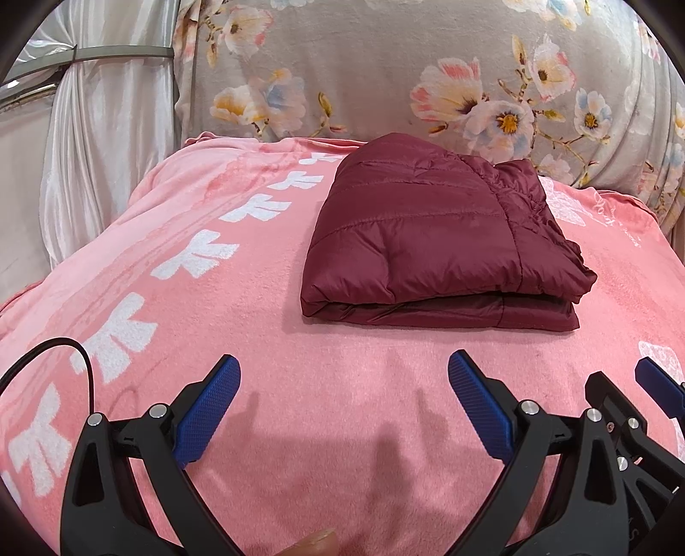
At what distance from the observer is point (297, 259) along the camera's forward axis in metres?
0.28

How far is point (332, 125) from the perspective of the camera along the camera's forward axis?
24.60 inches

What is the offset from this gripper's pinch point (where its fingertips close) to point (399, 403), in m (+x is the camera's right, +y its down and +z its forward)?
(0.035, 0.043, 0.015)

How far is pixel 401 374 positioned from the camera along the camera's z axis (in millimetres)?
163

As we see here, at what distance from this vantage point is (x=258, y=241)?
32.1 centimetres

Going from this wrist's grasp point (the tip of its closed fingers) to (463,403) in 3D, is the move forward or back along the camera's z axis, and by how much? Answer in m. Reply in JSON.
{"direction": "back", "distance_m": 0.038}

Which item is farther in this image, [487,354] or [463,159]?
[463,159]

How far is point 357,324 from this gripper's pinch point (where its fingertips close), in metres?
0.07

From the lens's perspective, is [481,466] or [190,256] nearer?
[481,466]

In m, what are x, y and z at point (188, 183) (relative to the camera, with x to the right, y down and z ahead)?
(-0.338, -0.208, 0.483)

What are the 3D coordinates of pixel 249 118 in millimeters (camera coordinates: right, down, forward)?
(-267, -461, 628)

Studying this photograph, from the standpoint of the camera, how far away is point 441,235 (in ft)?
0.58

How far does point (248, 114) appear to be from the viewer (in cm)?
62.1

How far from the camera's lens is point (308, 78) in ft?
1.73

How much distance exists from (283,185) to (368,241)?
0.38 meters

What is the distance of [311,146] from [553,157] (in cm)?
71.1

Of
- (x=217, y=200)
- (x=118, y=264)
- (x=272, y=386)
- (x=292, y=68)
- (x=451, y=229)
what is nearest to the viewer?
(x=272, y=386)

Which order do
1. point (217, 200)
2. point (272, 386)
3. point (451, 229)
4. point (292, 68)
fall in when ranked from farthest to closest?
1. point (292, 68)
2. point (217, 200)
3. point (451, 229)
4. point (272, 386)

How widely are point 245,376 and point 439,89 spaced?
0.67 metres

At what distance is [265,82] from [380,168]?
56.4 cm

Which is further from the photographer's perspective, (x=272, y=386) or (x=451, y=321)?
(x=451, y=321)

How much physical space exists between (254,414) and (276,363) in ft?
0.14

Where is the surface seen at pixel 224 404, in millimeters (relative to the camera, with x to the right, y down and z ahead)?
(-48, 52, 91)

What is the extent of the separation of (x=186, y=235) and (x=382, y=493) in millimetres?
395

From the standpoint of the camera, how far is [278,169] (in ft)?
1.86

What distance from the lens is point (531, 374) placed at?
14.7 centimetres

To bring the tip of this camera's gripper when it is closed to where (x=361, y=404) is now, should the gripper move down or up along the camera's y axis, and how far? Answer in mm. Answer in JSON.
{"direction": "down", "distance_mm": 43}
